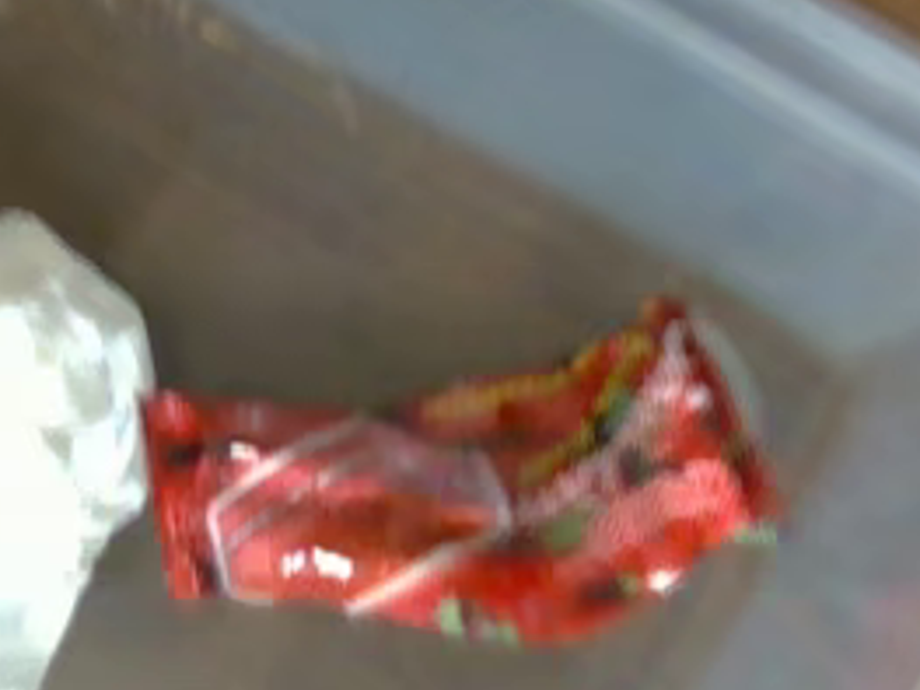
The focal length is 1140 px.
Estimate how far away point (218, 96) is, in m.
0.250
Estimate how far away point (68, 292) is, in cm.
21.0
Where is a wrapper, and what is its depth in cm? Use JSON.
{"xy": [505, 509], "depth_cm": 21.2}
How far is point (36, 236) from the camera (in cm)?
23.1
